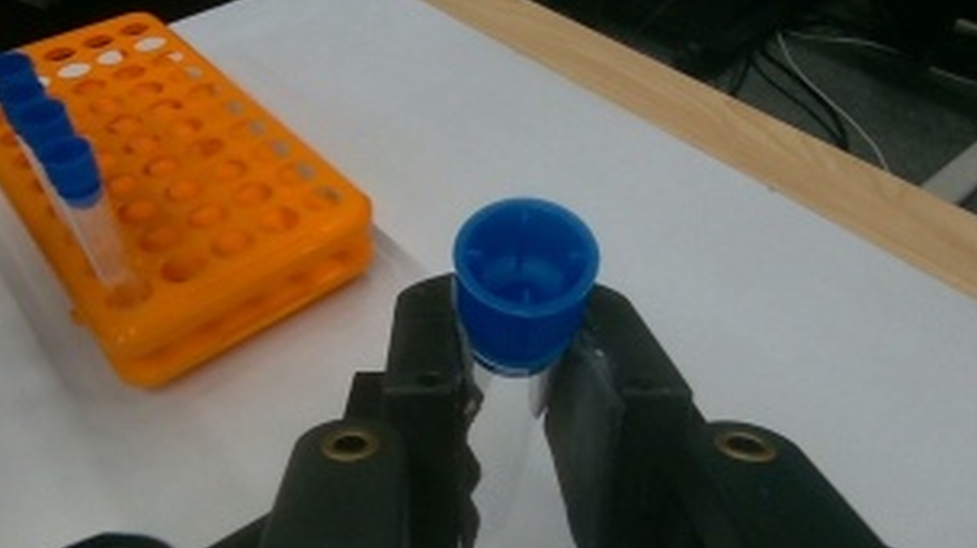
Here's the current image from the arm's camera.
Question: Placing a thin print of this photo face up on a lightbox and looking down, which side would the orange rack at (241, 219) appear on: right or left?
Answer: Left.

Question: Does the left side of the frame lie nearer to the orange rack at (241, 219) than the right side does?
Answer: Yes.

